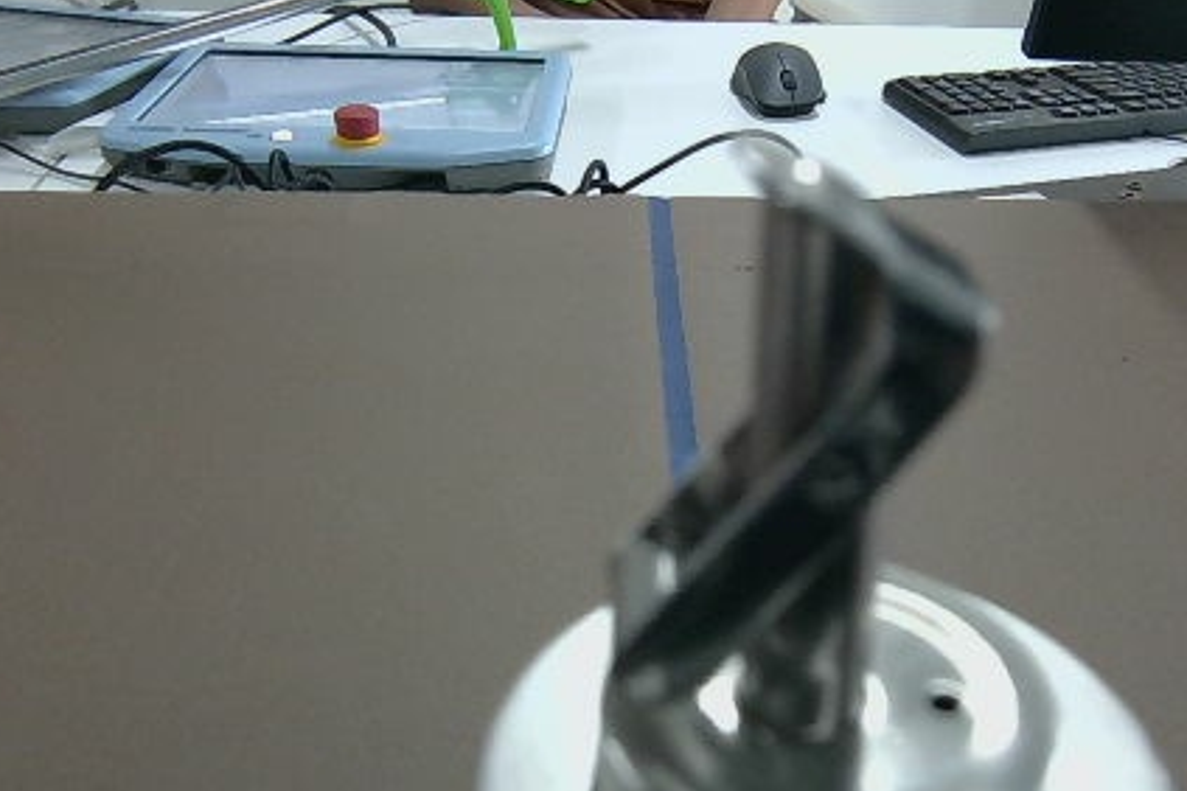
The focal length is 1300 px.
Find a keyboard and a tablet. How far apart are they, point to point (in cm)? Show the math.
Keyboard: at (1070, 102), depth ≈ 102.9 cm
Tablet: at (366, 116), depth ≈ 83.4 cm
Difference in the image plane ≈ 50.8 cm
Depth difference = 102.9 - 83.4 = 19.5 cm
Total distance = √(difference in the image plane² + depth difference²) = √(50.8² + 19.5²) = 54.4 cm
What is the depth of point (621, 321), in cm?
50.8
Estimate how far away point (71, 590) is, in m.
0.357
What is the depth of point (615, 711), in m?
0.153
